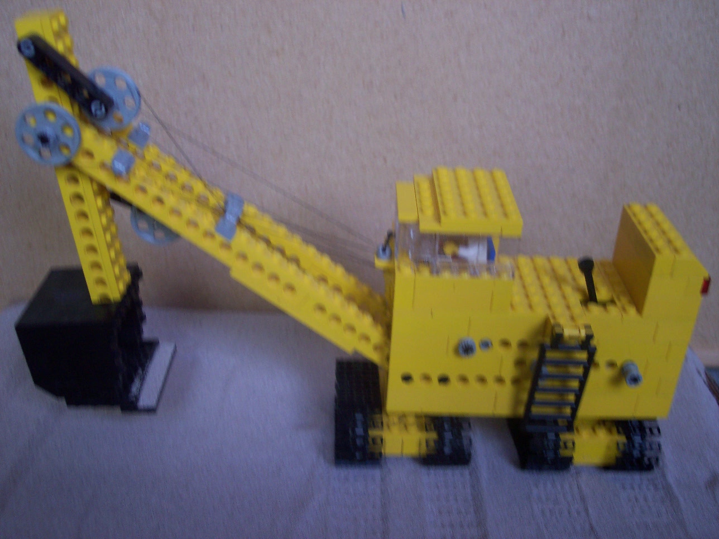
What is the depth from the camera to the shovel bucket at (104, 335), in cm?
36.3
